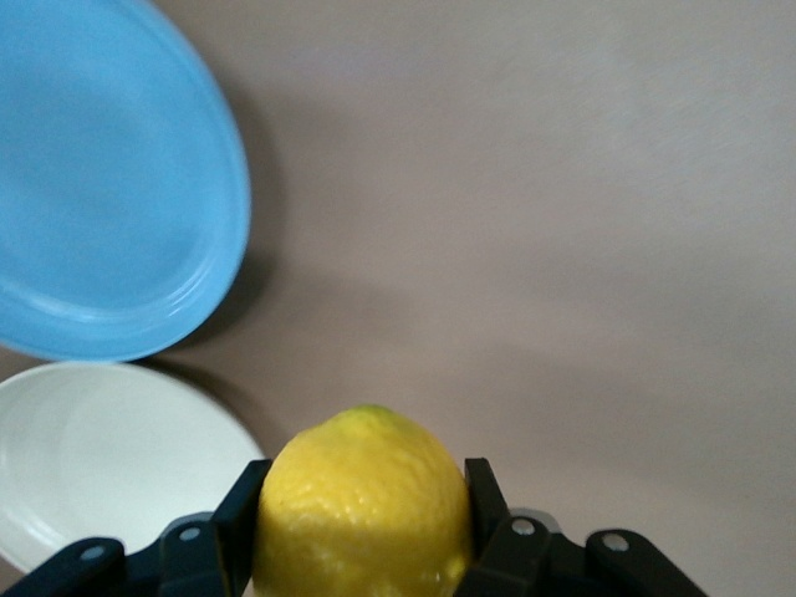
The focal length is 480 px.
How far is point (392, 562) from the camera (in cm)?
11.3
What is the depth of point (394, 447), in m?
0.13
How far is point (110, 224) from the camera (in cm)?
27.4
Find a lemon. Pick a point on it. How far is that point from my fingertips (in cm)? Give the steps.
Where the fingertips would meet: at (369, 475), depth ~ 16.4 cm
Lemon: at (363, 516), depth ~ 11.6 cm
Forward = object depth - fingertip depth = 11.6 - 16.4 = -4.8 cm
Right of the fingertips ~ 0.2 cm
Down from the fingertips ~ -0.8 cm
Distance = sqrt(forward**2 + right**2 + down**2) = sqrt((-4.8)**2 + 0.2**2 + (-0.8)**2) = 4.9 cm
